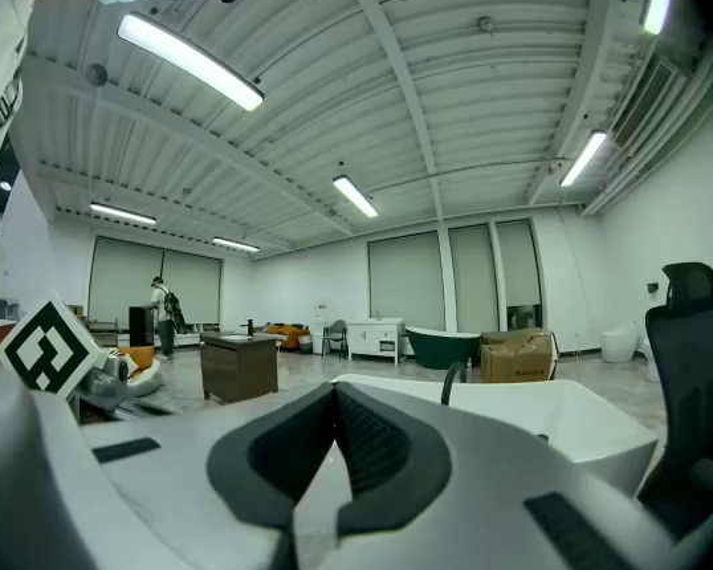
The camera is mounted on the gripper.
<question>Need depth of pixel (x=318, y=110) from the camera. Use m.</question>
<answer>1.58 meters.</answer>
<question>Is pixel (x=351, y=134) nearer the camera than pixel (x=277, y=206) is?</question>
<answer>Yes.</answer>
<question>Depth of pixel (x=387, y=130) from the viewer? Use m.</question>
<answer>1.91 meters.</answer>
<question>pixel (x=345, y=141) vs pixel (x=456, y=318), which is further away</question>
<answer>Pixel (x=456, y=318).</answer>
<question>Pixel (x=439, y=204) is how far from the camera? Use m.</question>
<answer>3.34 meters.</answer>
